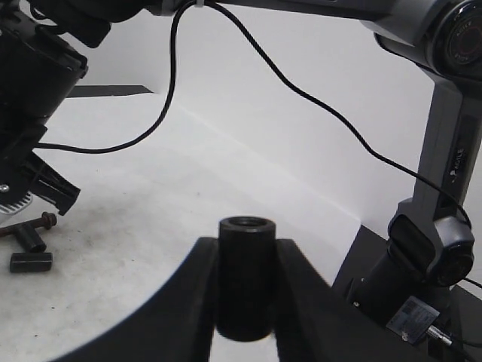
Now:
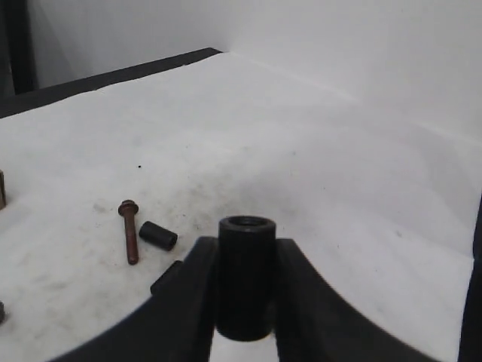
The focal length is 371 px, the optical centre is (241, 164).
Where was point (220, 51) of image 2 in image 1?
[150, 91]
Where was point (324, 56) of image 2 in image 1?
[242, 116]
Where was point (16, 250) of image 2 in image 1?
out of view
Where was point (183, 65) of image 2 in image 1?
[111, 96]
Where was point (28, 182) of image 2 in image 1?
out of view
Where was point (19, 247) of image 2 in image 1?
out of view
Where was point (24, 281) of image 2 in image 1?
out of view
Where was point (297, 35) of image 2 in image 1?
[222, 94]
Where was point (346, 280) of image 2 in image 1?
hidden
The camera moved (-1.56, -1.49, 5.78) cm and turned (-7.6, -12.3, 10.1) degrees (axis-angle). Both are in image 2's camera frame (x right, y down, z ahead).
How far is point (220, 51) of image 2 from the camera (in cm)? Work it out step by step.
In image 1: (150, 91)
Lens distortion: small
With the camera's turn undone = (150, 91) rotated by (7.6, 12.3, -10.1) degrees = (214, 52)
Disparity in x = 214 - 220 = -6 px, too small to triangulate
Estimated depth: about 88.2 cm
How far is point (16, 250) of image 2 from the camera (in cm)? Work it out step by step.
In image 1: out of view, so can't triangulate
Estimated depth: about 33.6 cm
